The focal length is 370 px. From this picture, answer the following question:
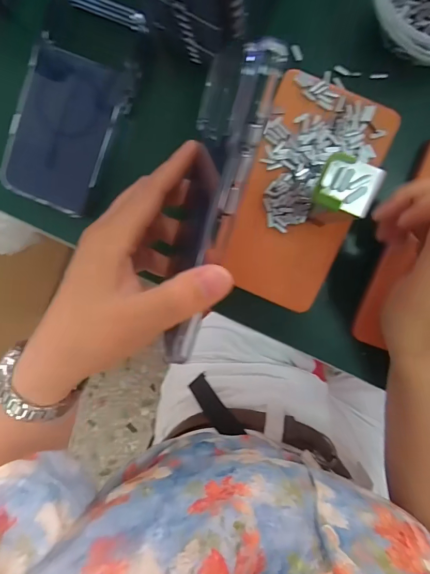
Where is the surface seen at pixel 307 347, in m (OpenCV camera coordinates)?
(0.084, 0.055, 0.339)

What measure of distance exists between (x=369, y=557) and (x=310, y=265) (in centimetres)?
19.8

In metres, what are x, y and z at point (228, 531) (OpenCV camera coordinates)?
(0.007, 0.127, 0.194)

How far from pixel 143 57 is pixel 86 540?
340mm

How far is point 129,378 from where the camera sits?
1120 millimetres

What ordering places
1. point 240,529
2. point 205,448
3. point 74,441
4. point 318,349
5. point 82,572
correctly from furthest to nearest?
point 74,441 → point 318,349 → point 205,448 → point 240,529 → point 82,572

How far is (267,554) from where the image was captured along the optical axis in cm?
19.6

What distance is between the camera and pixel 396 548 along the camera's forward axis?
0.218 m

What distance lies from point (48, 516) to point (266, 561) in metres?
0.118

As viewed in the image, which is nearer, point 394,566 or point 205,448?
point 394,566

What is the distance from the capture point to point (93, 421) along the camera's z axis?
1123 mm

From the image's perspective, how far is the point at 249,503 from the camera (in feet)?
0.698

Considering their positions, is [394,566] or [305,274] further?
[305,274]

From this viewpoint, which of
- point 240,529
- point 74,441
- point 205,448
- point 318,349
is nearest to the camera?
point 240,529

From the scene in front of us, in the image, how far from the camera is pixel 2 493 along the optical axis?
203 millimetres

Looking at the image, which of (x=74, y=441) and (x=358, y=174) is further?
(x=74, y=441)

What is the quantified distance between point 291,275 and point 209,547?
200 millimetres

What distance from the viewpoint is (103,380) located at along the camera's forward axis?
112.3 centimetres

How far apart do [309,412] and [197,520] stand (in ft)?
0.869

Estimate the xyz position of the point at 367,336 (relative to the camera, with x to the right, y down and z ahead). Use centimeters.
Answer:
(12.4, 4.1, 30.4)

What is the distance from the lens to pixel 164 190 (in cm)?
21.4

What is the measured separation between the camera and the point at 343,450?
417mm

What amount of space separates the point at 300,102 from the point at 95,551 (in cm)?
32.3
